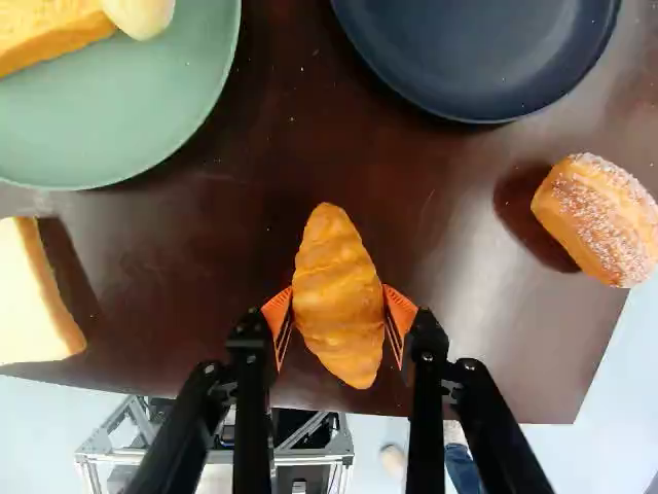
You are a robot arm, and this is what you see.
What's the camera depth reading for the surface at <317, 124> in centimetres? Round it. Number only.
20

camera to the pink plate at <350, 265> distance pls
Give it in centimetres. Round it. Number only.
no pink plate visible

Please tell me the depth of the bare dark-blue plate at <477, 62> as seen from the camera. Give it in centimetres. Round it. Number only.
20

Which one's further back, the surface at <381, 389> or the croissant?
surface at <381, 389>

